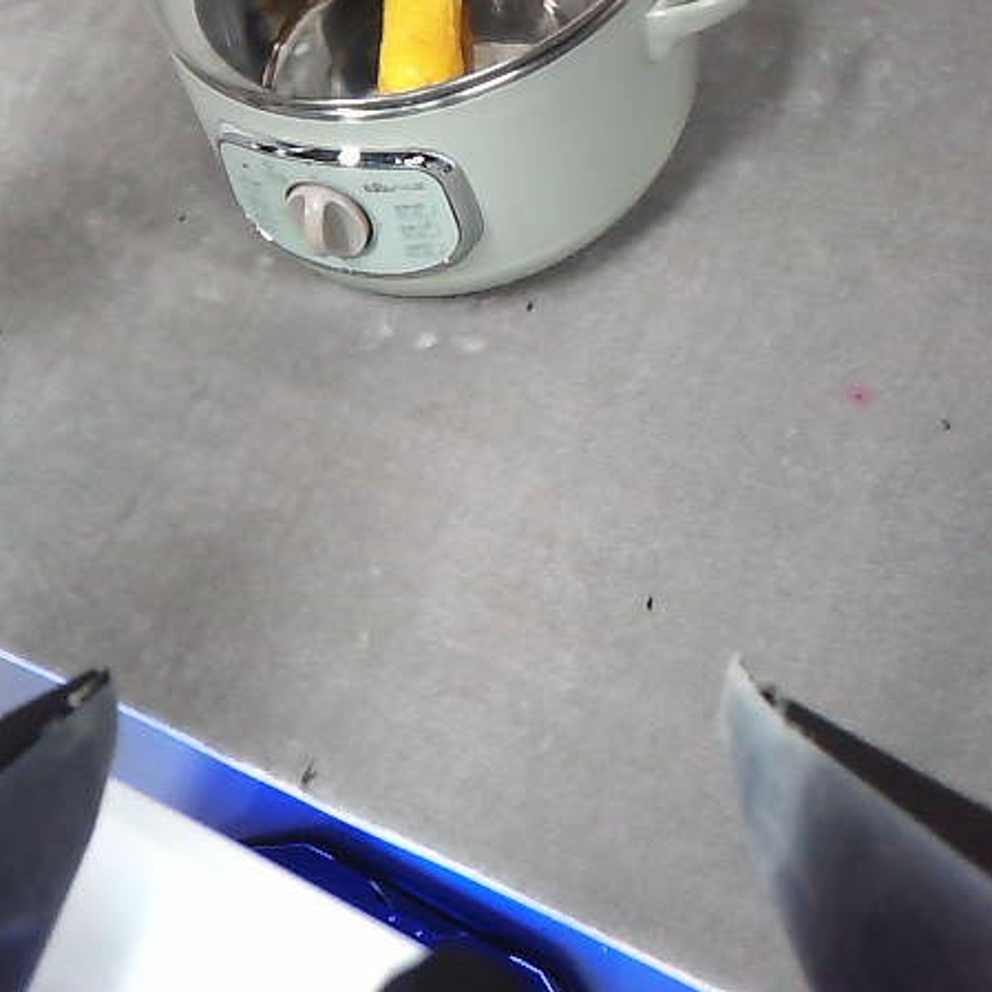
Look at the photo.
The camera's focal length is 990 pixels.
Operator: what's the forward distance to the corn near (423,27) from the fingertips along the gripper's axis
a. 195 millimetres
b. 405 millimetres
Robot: b
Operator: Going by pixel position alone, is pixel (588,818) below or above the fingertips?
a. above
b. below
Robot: b
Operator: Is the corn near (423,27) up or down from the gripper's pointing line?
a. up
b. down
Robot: a
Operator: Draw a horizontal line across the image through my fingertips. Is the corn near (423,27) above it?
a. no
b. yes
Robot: b
